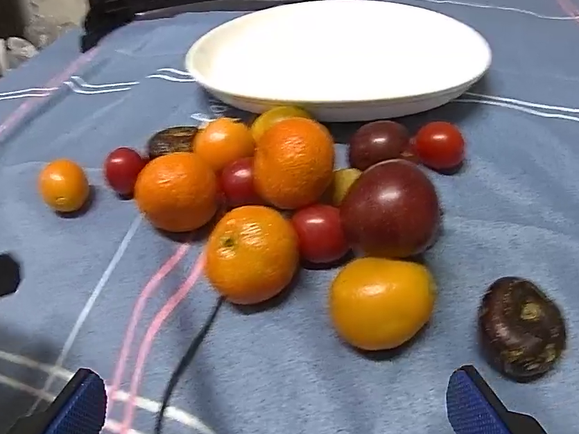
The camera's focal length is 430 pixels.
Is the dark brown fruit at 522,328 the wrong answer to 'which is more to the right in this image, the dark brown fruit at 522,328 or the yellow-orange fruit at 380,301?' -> No.
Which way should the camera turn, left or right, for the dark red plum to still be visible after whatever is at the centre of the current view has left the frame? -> Right.
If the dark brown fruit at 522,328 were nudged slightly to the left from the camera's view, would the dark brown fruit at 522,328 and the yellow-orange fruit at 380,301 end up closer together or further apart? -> Closer together.
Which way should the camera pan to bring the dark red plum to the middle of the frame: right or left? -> Right.
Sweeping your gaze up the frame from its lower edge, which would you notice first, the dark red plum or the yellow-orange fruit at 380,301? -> The yellow-orange fruit.
